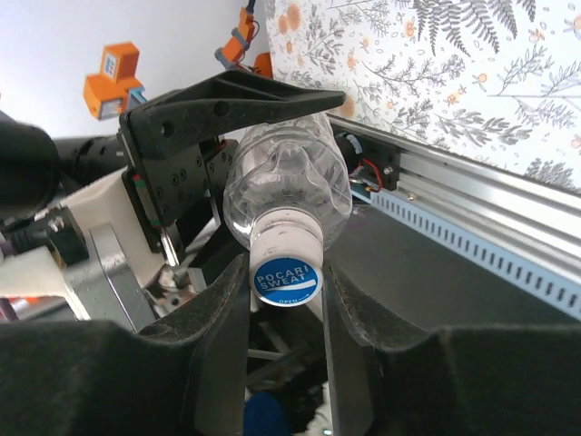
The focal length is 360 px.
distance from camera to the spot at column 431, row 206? About 48.8 centimetres.
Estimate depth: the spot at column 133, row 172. 17.7 centimetres or so.
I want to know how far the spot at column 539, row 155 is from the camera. Depth: 34.1 centimetres.
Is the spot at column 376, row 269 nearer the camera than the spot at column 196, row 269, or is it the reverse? The closer one is the spot at column 196, row 269.
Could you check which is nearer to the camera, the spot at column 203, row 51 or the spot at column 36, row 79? That would be the spot at column 36, row 79.
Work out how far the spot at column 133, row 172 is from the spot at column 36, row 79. It comes to 57.5 centimetres.
